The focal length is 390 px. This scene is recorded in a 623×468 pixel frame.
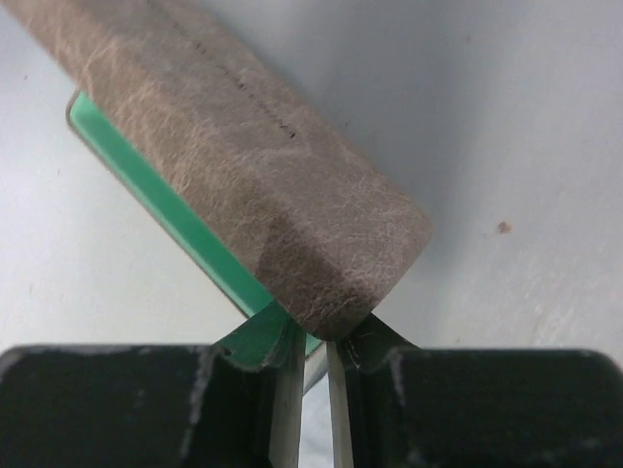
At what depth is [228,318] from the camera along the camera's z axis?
0.186 m

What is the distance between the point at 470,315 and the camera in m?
0.144

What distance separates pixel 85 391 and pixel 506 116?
0.142 m

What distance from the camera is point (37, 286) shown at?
9.34 inches

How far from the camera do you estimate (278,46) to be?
160mm

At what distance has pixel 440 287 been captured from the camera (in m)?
0.147

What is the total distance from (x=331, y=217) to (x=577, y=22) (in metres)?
0.105

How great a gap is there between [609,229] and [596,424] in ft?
0.401

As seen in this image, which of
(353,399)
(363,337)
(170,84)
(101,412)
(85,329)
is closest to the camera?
(101,412)

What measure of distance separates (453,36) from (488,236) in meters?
0.072

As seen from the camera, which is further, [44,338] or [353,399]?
[44,338]

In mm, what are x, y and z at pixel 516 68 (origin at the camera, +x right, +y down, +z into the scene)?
(70, -56, 129)

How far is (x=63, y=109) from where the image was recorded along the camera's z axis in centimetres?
21.0

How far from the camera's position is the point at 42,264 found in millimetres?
233

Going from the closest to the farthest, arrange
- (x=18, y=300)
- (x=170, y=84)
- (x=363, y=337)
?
(x=363, y=337), (x=170, y=84), (x=18, y=300)

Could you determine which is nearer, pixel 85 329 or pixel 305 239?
pixel 305 239

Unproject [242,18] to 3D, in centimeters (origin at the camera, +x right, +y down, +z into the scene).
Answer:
(-2.9, -9.2, 16.4)

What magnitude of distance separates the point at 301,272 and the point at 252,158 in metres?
0.032

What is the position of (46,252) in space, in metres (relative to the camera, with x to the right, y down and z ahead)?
(-0.158, 0.011, 0.230)

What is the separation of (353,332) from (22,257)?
0.786ft

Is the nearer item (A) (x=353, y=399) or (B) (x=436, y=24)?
(A) (x=353, y=399)

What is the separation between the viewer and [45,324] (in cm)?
23.9

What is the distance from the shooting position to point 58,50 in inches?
4.53
